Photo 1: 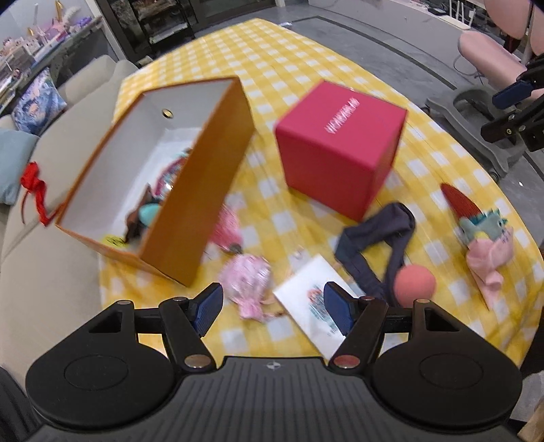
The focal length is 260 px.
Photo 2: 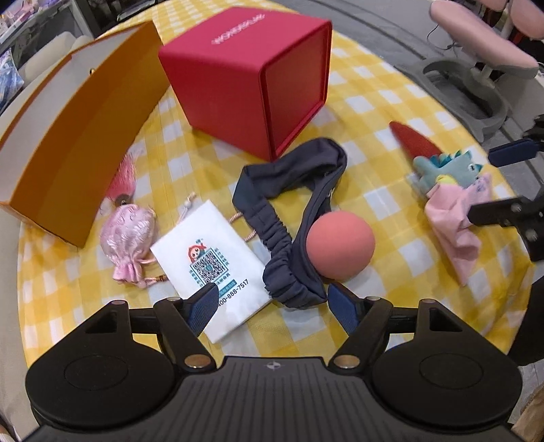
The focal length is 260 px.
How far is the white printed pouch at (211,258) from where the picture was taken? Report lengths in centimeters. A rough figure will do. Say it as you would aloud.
nineteen centimetres

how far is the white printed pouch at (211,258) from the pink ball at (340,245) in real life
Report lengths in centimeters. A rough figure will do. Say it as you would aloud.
ten centimetres

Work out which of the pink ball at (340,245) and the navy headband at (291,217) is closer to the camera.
the pink ball

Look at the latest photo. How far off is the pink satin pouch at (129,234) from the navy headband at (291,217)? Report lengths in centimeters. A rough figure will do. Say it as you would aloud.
fourteen centimetres

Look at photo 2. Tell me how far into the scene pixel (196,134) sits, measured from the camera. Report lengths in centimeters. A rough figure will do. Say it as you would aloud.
twenty-six centimetres

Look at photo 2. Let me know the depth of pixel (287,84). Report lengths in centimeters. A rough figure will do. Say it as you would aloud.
eighteen centimetres

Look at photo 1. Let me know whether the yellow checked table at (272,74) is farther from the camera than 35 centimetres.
yes

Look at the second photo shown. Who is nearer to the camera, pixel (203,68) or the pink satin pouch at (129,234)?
pixel (203,68)

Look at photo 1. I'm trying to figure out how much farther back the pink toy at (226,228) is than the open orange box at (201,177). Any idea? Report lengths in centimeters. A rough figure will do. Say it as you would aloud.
five centimetres

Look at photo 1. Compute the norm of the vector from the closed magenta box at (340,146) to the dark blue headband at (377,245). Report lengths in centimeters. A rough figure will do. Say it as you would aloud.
thirteen centimetres

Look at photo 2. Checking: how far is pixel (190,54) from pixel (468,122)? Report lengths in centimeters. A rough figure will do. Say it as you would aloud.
eighty-nine centimetres

